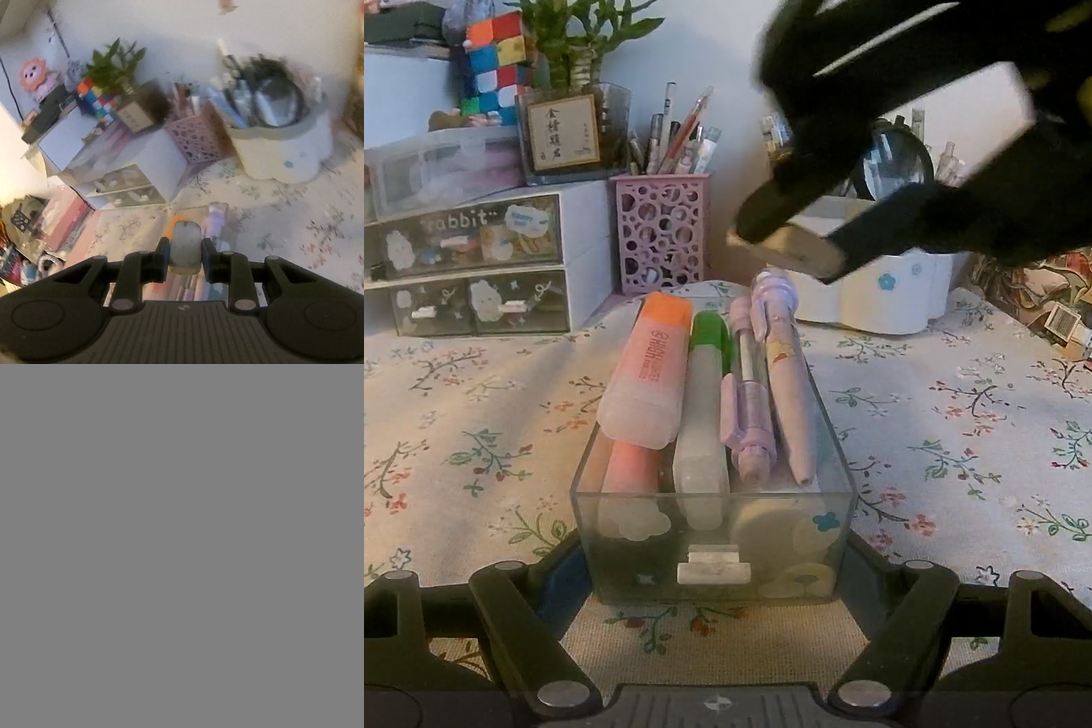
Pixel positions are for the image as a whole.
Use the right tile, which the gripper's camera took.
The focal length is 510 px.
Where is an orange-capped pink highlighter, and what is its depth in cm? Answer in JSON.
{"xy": [644, 375], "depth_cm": 15.3}
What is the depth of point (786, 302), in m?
0.21
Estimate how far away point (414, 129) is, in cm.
26.6
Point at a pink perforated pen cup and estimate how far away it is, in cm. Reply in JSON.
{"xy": [660, 232], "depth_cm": 37.7}
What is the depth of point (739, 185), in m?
0.41
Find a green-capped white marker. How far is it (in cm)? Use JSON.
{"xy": [706, 402], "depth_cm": 15.4}
